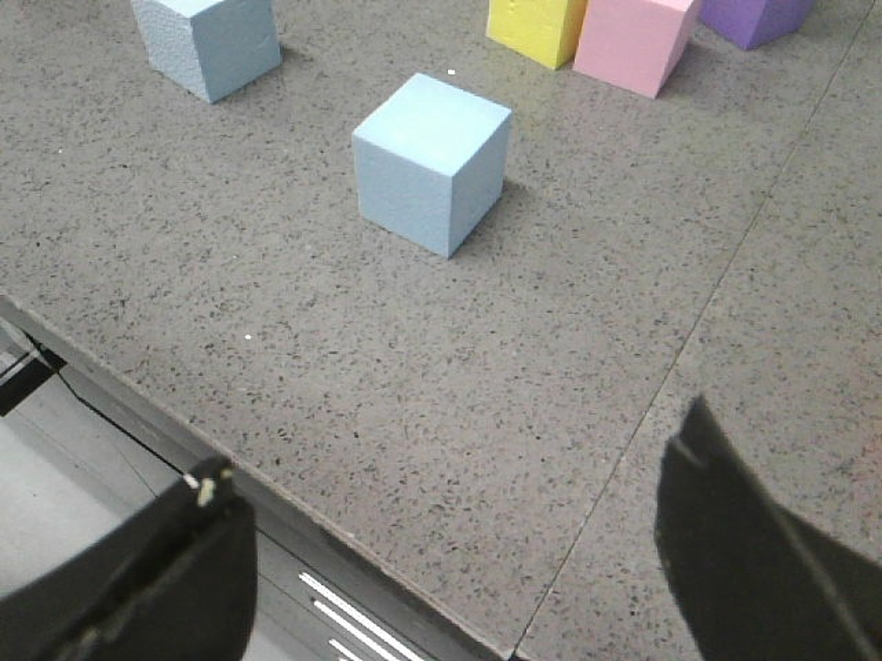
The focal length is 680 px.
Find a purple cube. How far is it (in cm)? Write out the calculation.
Position in the image: (749, 24)
Endpoints: (707, 24), (800, 24)
Size in the image = 800 − 707 = 93 px
Physical size ≈ 6.8 cm
Depth = focal length × physical size ÷ size in the image = 680 × 6.8 ÷ 93 = 49.7 cm
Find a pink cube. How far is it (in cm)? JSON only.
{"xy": [631, 42], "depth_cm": 43.2}
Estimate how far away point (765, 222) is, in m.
0.391
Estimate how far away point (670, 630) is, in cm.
26.0
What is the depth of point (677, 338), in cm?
34.0
